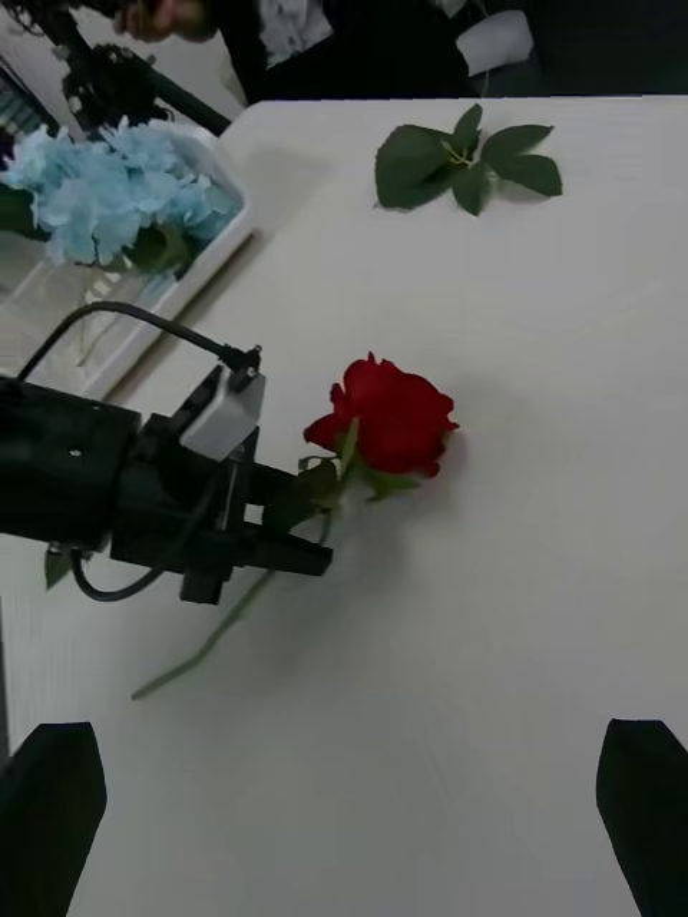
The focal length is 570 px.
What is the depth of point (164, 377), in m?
0.644
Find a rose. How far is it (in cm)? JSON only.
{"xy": [397, 421], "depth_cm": 31.7}
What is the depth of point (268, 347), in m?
0.542
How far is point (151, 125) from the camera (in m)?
0.714
